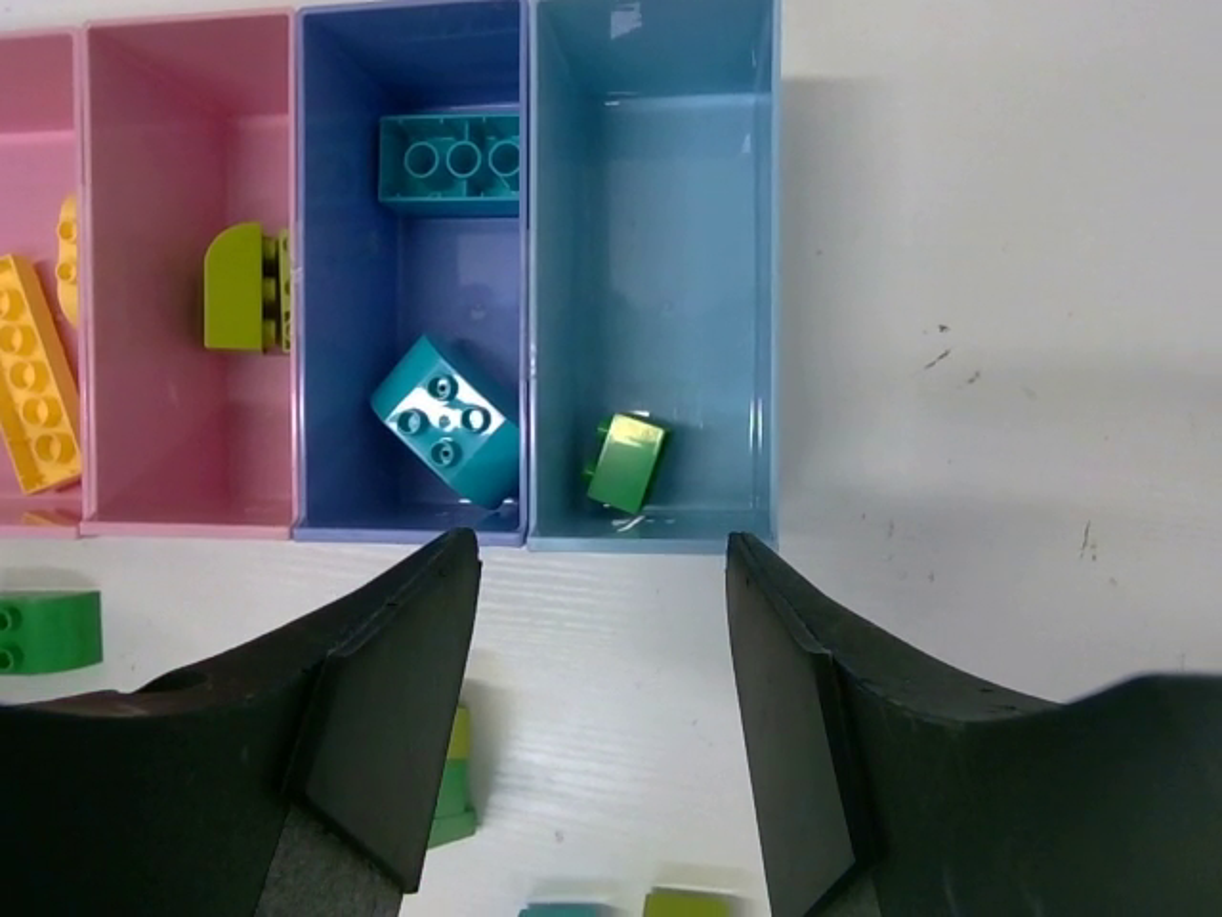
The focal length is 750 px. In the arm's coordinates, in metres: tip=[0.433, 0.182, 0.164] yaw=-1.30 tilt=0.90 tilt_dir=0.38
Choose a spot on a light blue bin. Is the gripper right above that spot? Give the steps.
Light blue bin: pixel (655, 94)
Going straight down, the gripper lands at: (658, 516)
Error right in the image ≈ -0.004 m
Error up in the image ≈ 0.158 m
Image right, in the arm's axes = (cos(yaw), sin(yaw)) = (cos(-1.30), sin(-1.30)) = (0.267, -0.964)
Image up, in the arm's axes = (-sin(yaw), cos(yaw)) = (0.964, 0.267)
Move = error right * image right + error up * image up = -0.004 * (0.267, -0.964) + 0.158 * (0.964, 0.267) = (0.151, 0.046) m
New position = tip + move = (0.433, 0.182) + (0.151, 0.046) = (0.584, 0.228) m
Length of the move = sqrt(0.151^2 + 0.046^2) = 0.158 m
Lined up (within 0.02 m)? 0.158 >= 0.02, so no
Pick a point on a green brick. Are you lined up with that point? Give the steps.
Green brick: pixel (48, 629)
Going straight down, the gripper lands at: (658, 516)
Error right in the image ≈ -0.257 m
Error up in the image ≈ -0.051 m
Image right, in the arm's axes = (cos(yaw), sin(yaw)) = (cos(-1.30), sin(-1.30)) = (0.267, -0.964)
Image up, in the arm's axes = (-sin(yaw), cos(yaw)) = (0.964, 0.267)
Move = error right * image right + error up * image up = -0.257 * (0.267, -0.964) + (-0.051) * (0.964, 0.267) = (-0.118, 0.234) m
New position = tip + move = (0.433, 0.182) + (-0.118, 0.234) = (0.315, 0.416) m
Length of the move = sqrt((-0.118)^2 + 0.234^2) = 0.262 m
Lined up (within 0.02 m)? 0.262 >= 0.02, so no
